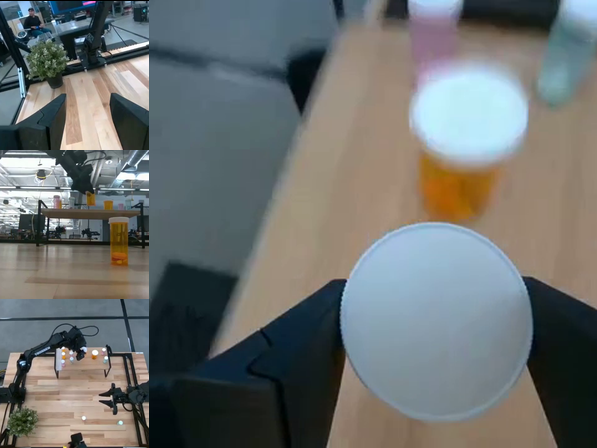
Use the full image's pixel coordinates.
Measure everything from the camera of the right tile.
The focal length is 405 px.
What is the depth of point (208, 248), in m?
1.233
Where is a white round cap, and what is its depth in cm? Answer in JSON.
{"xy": [437, 319], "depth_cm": 9.2}
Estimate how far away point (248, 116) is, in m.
1.407
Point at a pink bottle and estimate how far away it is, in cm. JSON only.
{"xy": [433, 30], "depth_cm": 19.6}
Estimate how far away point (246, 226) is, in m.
1.251
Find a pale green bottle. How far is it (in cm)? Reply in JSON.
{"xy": [571, 45], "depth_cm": 19.8}
